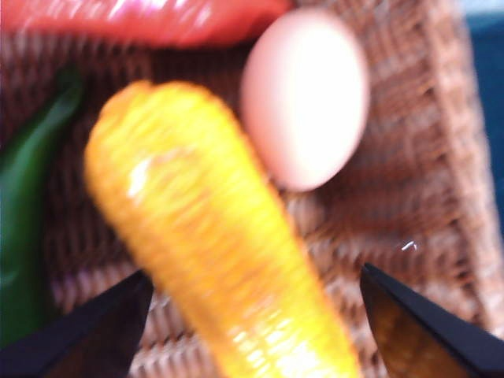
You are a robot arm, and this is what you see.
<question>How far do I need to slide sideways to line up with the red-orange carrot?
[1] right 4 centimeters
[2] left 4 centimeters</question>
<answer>2</answer>
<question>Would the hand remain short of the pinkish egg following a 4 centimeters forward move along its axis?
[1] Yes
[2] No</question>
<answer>2</answer>
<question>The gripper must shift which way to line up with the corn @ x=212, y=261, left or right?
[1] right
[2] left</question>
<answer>2</answer>
